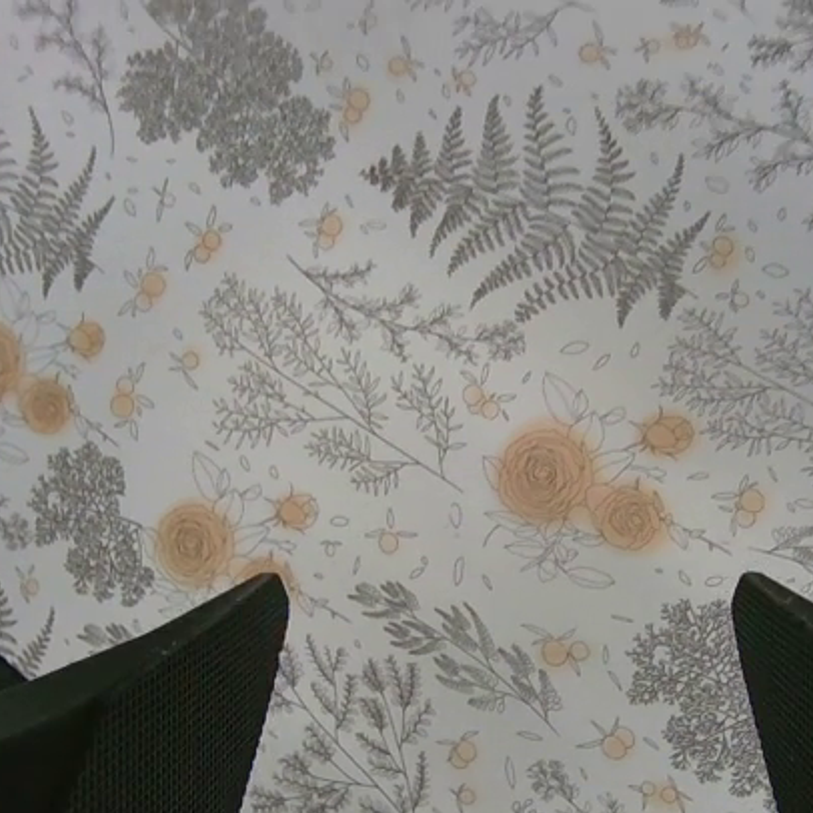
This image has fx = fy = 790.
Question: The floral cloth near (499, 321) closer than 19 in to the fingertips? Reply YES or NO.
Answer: YES.

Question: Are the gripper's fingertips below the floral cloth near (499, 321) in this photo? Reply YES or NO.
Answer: YES.

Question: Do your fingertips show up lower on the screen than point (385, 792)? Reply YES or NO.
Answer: NO.

